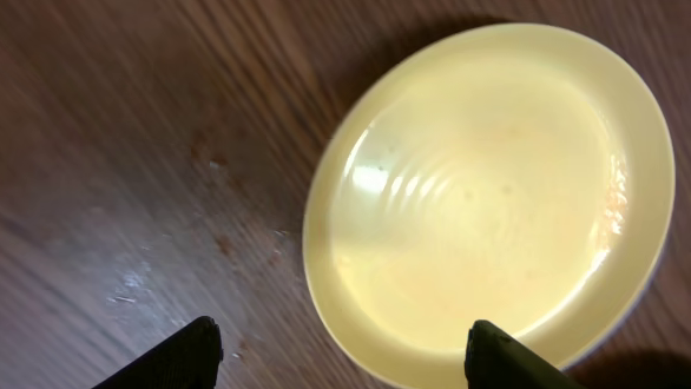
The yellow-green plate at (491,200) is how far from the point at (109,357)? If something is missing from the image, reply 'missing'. 22 centimeters
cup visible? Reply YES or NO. NO
